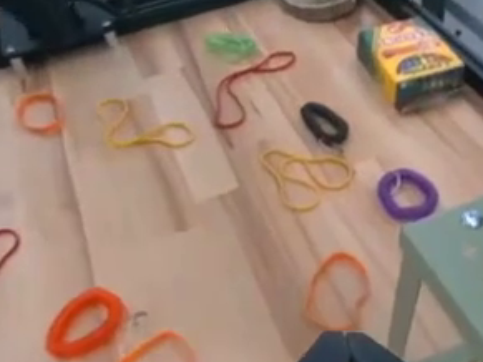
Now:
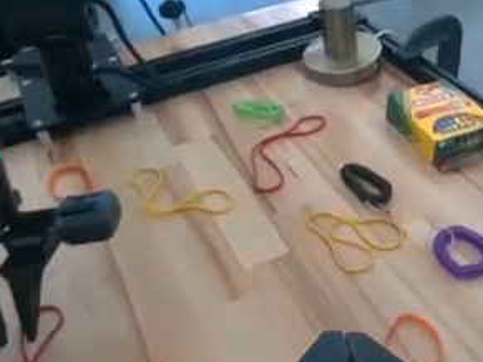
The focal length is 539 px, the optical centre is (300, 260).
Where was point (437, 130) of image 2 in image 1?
[401, 70]
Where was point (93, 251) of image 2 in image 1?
[54, 179]
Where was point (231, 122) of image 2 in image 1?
[202, 55]
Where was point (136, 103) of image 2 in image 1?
[110, 33]
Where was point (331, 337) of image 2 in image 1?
on the gripper
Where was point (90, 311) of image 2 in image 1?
[44, 236]
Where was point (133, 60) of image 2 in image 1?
out of view
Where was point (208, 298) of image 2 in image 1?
[156, 228]
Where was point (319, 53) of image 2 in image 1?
out of view
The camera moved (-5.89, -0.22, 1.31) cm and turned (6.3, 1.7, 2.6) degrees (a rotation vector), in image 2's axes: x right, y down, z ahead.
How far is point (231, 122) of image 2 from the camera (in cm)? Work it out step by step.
In image 1: (202, 55)
Lens distortion: small
Corrected for the turn = (202, 55) rotated by (-6.3, -1.7, -2.6) degrees = (181, 124)
Disparity in x = 181 - 231 = -50 px
Pixels from centre = 181 - 300 = -119 px
Depth = (focal length * move right - pixels from centre * move ahead) / disparity = (539 * (-5.89) - (-119) * 1.31) / (-50) = (-3174.71 - (-155.89)) / (-50) = -3018.82 / (-50) = 60.4 cm
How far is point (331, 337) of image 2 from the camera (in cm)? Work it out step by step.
In image 1: it moves with the camera, so can't triangulate
Depth ≈ 10.2 cm
